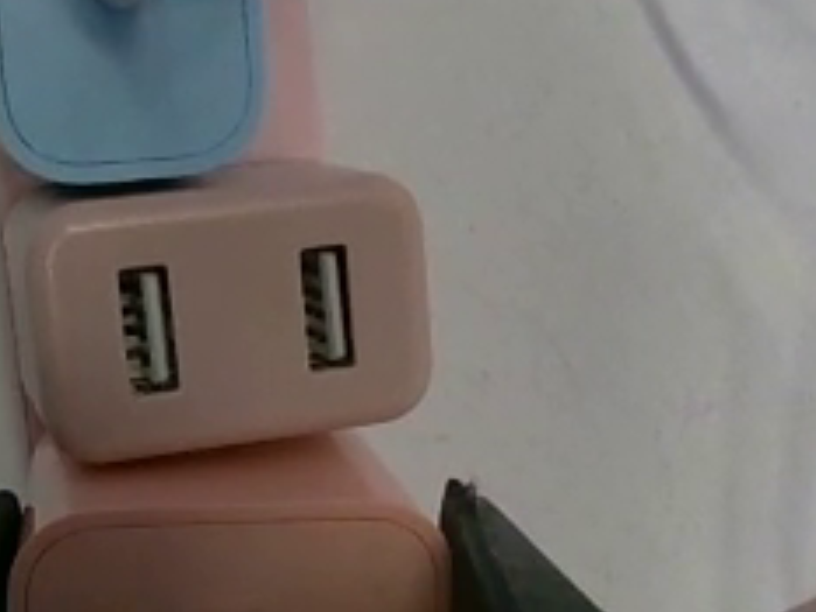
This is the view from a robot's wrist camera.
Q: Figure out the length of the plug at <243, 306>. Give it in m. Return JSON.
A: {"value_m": 0.040}
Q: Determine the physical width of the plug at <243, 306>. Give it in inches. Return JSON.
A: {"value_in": 1.0}
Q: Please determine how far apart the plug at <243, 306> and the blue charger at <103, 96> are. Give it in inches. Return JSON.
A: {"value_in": 1.0}
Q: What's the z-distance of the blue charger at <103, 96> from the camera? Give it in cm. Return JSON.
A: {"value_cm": 13.2}
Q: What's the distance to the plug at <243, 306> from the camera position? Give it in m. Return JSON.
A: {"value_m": 0.134}
